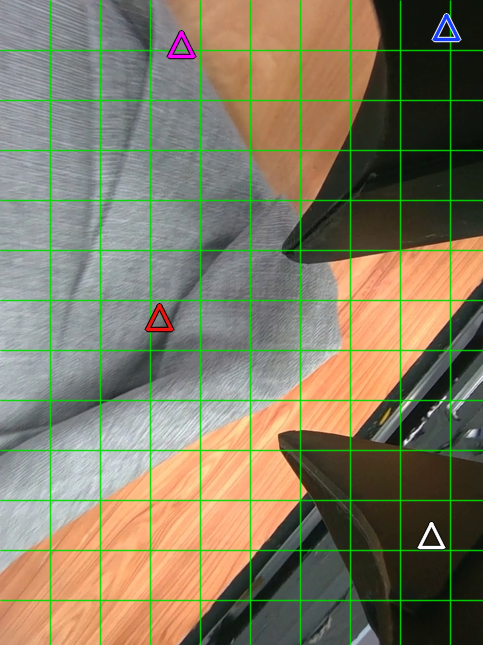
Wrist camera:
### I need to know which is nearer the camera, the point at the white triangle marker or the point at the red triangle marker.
The point at the white triangle marker

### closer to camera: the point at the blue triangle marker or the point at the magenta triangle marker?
The point at the blue triangle marker

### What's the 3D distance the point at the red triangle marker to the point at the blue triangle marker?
14.0 cm

